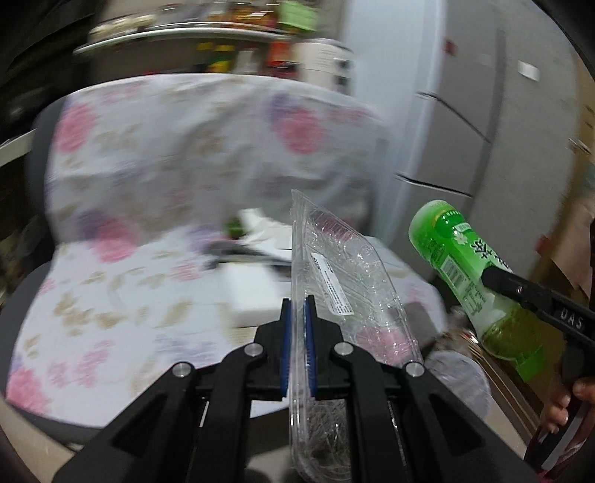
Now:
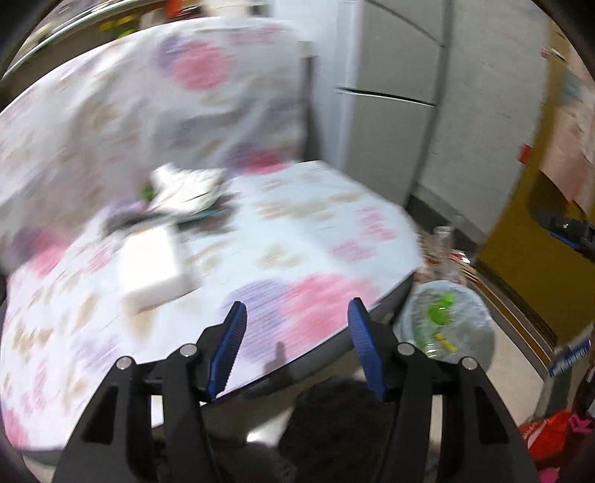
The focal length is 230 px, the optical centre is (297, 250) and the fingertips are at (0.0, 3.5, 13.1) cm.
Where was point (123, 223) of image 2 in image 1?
[219, 250]
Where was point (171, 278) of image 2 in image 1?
[278, 308]
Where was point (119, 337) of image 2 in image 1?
[215, 345]
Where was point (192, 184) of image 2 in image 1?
[287, 236]
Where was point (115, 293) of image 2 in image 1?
[213, 307]
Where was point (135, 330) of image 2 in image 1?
[234, 342]
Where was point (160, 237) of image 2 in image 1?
[263, 274]
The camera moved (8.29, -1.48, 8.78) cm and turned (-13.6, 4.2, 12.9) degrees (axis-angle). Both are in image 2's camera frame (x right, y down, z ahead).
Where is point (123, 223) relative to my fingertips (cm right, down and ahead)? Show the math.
Same point in image 1: (219, 250)
Lens distortion: too large to triangulate
Depth by eye ≈ 23.6 cm
Right of the camera ≈ -22.8 cm
Down from the camera ≈ -3.5 cm
Offset = (right, down, depth) − fingertips = (-22.8, -3.5, 23.6) − (0.0, 3.5, 13.1) = (-22.8, -7.0, 10.5) cm
Between the fingers? no
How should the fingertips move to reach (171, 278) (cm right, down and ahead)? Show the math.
Same point in image 1: (278, 308)
Lens distortion: too large to triangulate
Depth by eye ≈ 19.4 cm
Right of the camera ≈ -11.9 cm
Down from the camera ≈ 2.6 cm
Offset = (right, down, depth) − fingertips = (-11.9, 2.6, 19.4) − (0.0, 3.5, 13.1) = (-11.9, -0.9, 6.3) cm
Between the fingers? no
